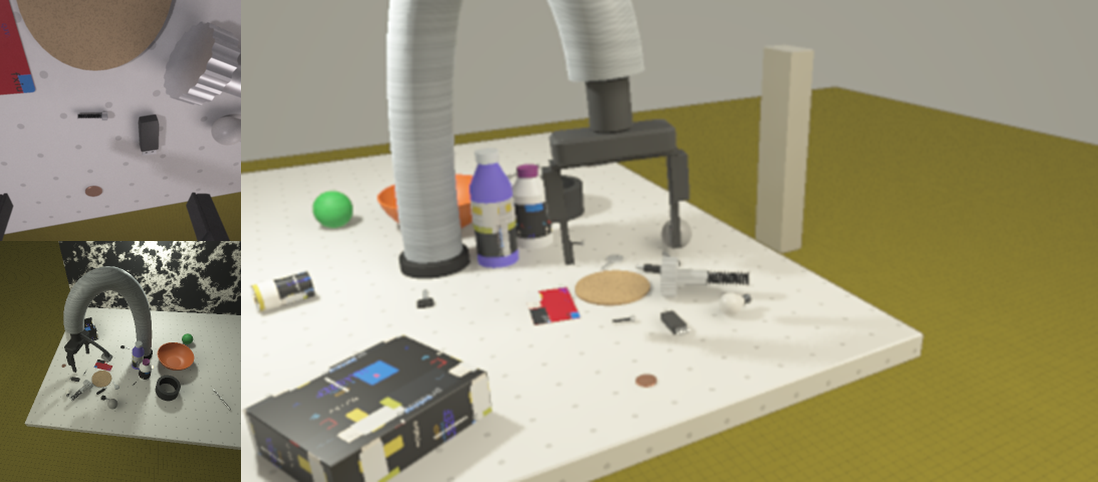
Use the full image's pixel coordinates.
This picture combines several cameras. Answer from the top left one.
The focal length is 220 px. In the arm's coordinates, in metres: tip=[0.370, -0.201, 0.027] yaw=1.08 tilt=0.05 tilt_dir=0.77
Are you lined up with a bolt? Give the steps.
Bolt: at (94, 116)
Going straight down, the gripper lands at: (95, 118)
Gap right in the picture ~ -0.001 m
Gap up in the picture ~ 0.002 m
Picture right, in the arm's axes = (cos(yaw), sin(yaw)) = (cos(1.08), sin(1.08)) = (0.471, 0.882)
Picture up, in the arm's axes = (-sin(yaw), cos(yaw)) = (-0.882, 0.471)
Move = gap right * picture right + gap up * picture up = -0.001 * (0.471, 0.882) + 0.002 * (-0.882, 0.471) = (-0.002, 0.000) m
Goal = tip + move = (0.370, -0.201) + (-0.002, 0.000) = (0.368, -0.201) m
Length of the move = sqrt((-0.002)**2 + 0.000**2) = 0.002 m
Lined up (within 0.02 m)? 0.002 < 0.02, so yes
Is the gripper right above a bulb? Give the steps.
Bulb: at (234, 129)
Going straight down, the gripper lands at: (95, 118)
Gap right in the picture ~ 0.116 m
Gap up in the picture ~ -0.004 m
Picture right, in the arm's axes = (cos(yaw), sin(yaw)) = (cos(1.08), sin(1.08)) = (0.471, 0.882)
Picture up, in the arm's axes = (-sin(yaw), cos(yaw)) = (-0.882, 0.471)
Move = gap right * picture right + gap up * picture up = 0.116 * (0.471, 0.882) + (-0.004) * (-0.882, 0.471) = (0.058, 0.100) m
Goal = tip + move = (0.370, -0.201) + (0.058, 0.100) = (0.428, -0.101) m
Length of the move = sqrt(0.058**2 + 0.100**2) = 0.116 m
Lined up (within 0.02 m)? 0.116 >= 0.02, so no
